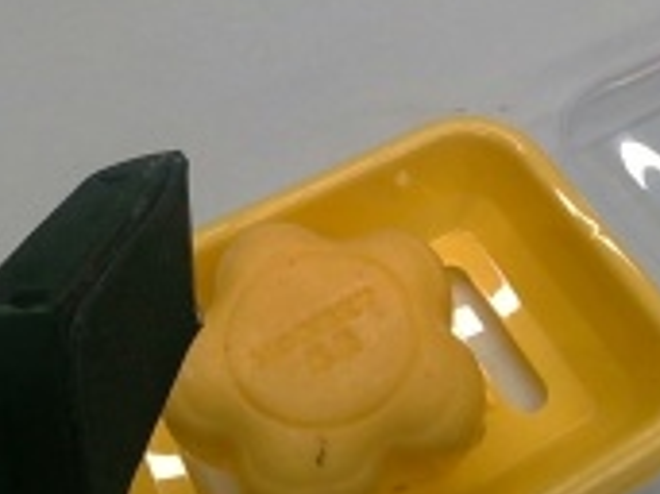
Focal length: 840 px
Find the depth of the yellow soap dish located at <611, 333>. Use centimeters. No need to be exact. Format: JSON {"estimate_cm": 19}
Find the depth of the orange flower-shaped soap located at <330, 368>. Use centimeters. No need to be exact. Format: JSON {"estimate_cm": 16}
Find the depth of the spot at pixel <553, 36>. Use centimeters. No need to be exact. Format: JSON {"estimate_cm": 26}
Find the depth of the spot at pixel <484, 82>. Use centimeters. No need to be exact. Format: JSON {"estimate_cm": 26}
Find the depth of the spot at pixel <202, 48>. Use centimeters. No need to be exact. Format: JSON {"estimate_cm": 27}
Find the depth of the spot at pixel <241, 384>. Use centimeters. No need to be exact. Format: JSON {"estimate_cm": 16}
